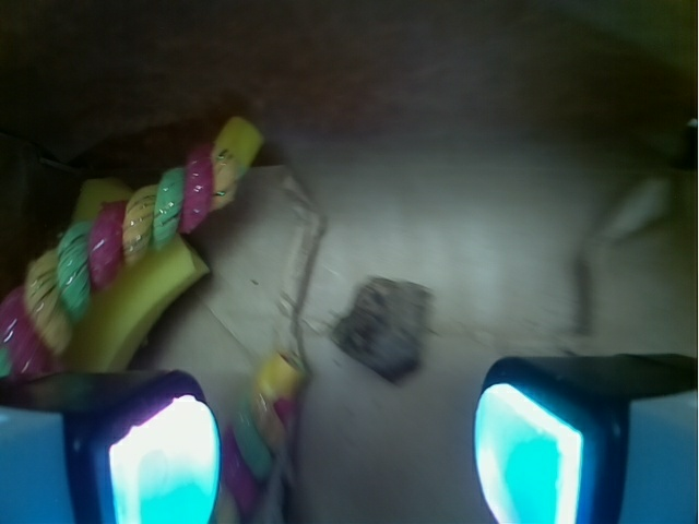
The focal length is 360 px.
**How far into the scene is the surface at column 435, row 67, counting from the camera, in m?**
Roughly 0.112 m from the viewpoint.

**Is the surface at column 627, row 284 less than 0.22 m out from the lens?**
Yep.

